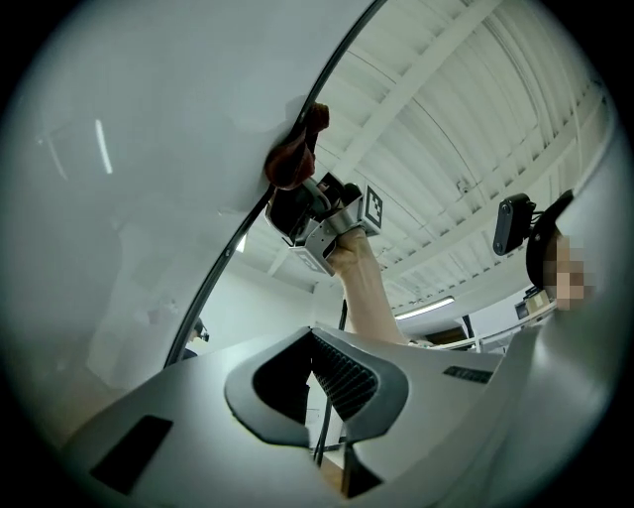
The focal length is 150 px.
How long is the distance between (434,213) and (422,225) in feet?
0.64

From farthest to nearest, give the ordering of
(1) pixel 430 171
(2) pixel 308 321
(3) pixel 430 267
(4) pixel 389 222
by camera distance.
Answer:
(2) pixel 308 321
(3) pixel 430 267
(4) pixel 389 222
(1) pixel 430 171

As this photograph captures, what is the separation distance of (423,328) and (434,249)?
310.8 cm

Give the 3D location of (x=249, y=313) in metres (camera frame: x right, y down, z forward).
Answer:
(-1.005, 0.967, 2.114)

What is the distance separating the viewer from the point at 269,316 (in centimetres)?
223.9

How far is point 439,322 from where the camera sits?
2.88 m

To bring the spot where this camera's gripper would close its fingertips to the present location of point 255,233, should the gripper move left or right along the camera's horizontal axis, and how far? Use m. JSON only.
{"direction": "left", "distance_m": 0.889}

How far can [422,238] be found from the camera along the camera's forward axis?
1.61m

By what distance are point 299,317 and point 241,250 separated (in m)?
1.49

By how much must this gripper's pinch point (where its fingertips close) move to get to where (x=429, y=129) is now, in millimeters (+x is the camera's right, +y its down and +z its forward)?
(874, -981, 677)

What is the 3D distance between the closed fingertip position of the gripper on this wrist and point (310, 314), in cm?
263.8

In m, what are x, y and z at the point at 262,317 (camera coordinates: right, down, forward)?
(-0.819, 1.045, 2.172)

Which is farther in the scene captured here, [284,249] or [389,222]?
[284,249]

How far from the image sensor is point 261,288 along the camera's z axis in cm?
241.7

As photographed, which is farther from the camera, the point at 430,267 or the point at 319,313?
the point at 319,313

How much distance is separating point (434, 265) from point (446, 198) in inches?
46.11

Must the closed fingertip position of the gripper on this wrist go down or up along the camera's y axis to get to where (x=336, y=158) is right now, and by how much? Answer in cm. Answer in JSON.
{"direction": "up", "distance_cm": 83.9}

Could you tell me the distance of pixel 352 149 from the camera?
1.01 meters

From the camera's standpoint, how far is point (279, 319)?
89.72 inches

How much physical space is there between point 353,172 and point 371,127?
42.1 centimetres

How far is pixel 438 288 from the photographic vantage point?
2.37 m

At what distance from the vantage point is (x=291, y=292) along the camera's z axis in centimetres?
265.0

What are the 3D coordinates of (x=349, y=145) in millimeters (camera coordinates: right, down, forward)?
(279, -840, 1040)

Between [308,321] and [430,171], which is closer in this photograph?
[430,171]

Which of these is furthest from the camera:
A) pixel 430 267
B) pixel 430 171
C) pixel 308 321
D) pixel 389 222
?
pixel 308 321

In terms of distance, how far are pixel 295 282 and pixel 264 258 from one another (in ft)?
2.43

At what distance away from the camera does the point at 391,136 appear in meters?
0.92
